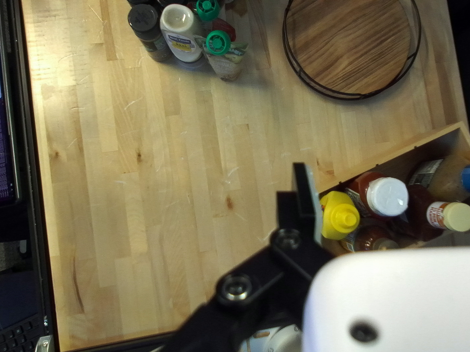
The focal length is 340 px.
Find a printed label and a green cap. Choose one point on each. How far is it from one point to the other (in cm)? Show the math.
Printed label: at (436, 208), depth: about 44.5 cm
Green cap: at (218, 39), depth: about 45.5 cm
Difference in the image plane: about 36.2 cm
Depth difference = 45.5 - 44.5 = 1.0 cm
Straight-line distance = sqrt(difference in the image plane^2 + depth difference^2) = sqrt(36.2^2 + 1.0^2) = 36.2 cm
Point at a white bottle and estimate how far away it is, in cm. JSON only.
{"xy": [181, 26], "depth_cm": 47.5}
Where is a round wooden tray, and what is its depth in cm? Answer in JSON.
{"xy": [347, 37], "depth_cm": 60.4}
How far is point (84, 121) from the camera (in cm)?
58.3
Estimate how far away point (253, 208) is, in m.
0.598
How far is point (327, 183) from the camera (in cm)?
55.1
